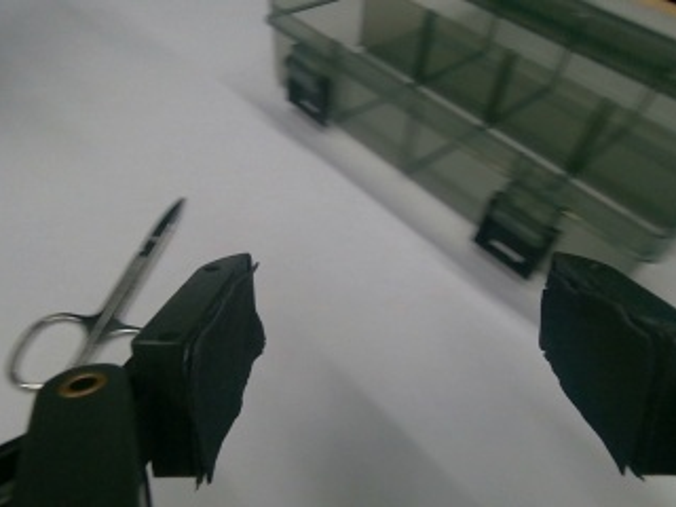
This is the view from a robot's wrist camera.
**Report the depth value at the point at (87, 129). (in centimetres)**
about 21.5 cm

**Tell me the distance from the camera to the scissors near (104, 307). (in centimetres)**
about 15.6 cm

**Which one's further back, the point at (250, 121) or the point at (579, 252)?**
the point at (250, 121)

